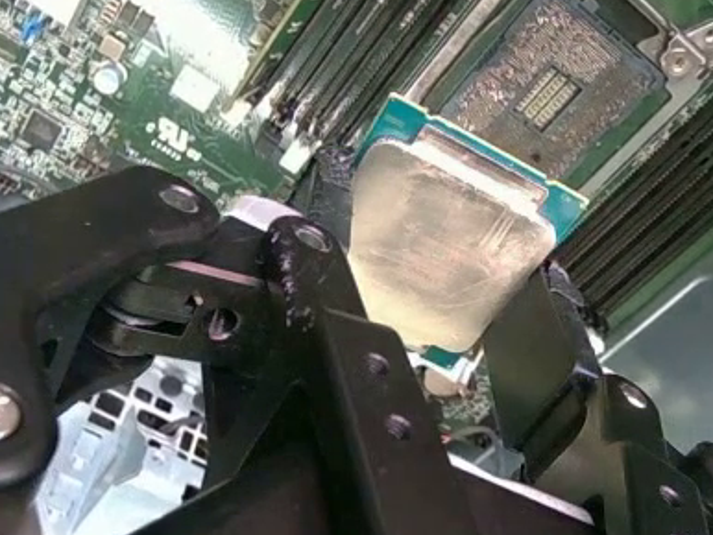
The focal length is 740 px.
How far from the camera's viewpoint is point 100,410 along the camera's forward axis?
1.010 ft

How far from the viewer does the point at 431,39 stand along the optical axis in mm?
233

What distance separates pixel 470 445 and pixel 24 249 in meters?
0.273

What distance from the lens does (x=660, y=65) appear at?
0.755 ft

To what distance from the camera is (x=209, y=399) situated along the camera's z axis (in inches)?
4.26

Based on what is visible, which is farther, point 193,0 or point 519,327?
point 193,0

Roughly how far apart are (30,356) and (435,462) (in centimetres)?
4.1

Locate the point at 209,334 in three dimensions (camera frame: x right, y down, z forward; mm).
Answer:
(-21, 10, 107)

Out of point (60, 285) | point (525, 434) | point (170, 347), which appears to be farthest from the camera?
point (525, 434)

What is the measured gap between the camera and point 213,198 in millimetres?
270

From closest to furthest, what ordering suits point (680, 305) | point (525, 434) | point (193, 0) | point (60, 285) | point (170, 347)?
point (60, 285), point (170, 347), point (525, 434), point (193, 0), point (680, 305)

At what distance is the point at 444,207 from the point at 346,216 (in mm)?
24

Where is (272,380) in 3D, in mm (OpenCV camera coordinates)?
(-11, 15, 96)

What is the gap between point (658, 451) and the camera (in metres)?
0.106

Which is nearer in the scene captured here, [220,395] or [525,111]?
[220,395]

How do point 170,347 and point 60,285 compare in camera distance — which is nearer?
point 60,285

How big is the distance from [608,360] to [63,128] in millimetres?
223

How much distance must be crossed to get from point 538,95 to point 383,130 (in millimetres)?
120

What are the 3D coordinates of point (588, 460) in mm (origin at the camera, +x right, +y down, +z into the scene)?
(34, 28, 104)

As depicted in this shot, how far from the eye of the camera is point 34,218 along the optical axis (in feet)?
0.286

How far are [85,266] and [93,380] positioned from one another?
2.0 centimetres

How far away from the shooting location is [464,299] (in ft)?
0.505

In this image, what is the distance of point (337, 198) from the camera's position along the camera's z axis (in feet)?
0.429
